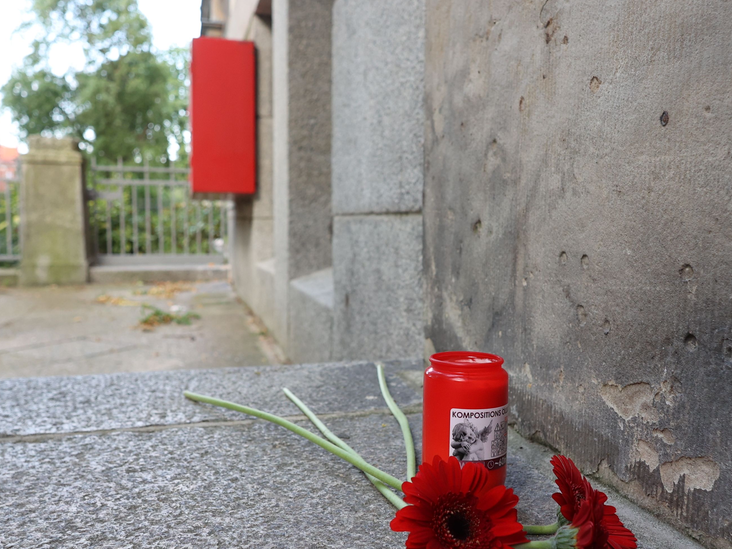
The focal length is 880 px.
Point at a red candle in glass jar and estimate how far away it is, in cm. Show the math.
Position in the image: (465, 410)
Opposite edges: (455, 352), (488, 484)
Span in the image = sqrt((488 - 455)**2 + (484 - 352)**2) = 136 px
Actual span ~ 12.0 cm
Distance = focal length * actual span / span in the image = 880 * 12.0 / 136 = 77.6 cm
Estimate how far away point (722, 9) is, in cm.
72.3
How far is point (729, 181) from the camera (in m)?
0.723
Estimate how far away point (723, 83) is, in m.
0.723
